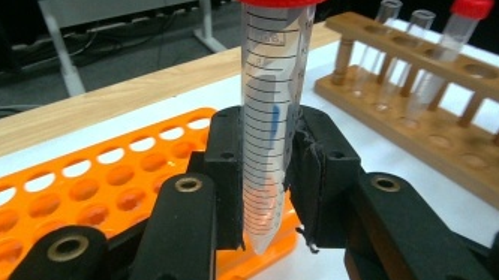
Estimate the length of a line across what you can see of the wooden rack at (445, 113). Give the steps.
Real size ≈ 9.0 cm
Edges: (427, 162), (467, 57)
Size in the image = sqrt((467 - 427)^2 + (162 - 57)^2) = 112 px
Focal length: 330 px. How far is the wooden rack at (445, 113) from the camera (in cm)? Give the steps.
Distance from the camera = focal length * real size / size in the image = 330 * 9.0 / 112 = 26.5 cm
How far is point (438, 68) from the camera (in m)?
0.243
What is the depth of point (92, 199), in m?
0.192
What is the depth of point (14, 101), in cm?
144.5
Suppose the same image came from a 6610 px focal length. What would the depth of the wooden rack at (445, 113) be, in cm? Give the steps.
Distance from the camera = focal length * real size / size in the image = 6610 * 9.0 / 112 = 531.2 cm
